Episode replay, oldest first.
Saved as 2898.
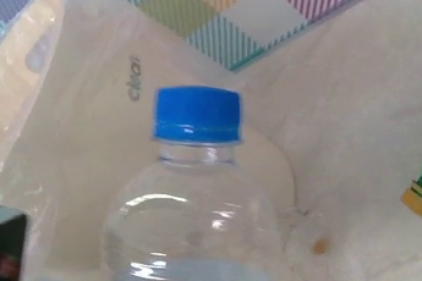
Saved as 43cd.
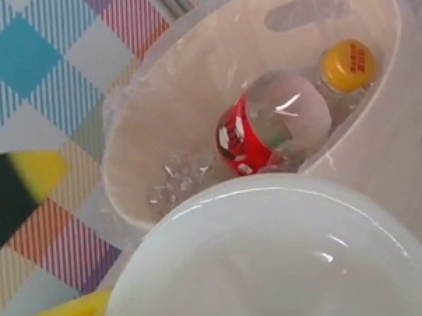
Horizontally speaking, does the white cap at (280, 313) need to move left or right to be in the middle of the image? left
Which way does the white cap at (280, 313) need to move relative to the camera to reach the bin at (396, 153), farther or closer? farther
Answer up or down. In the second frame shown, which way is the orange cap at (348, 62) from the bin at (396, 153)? up
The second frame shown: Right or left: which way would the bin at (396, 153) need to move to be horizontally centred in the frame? left
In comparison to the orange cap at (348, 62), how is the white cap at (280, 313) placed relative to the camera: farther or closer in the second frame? closer
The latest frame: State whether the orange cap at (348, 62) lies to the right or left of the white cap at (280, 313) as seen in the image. right
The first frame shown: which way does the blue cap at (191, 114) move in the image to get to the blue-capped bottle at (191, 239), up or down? down
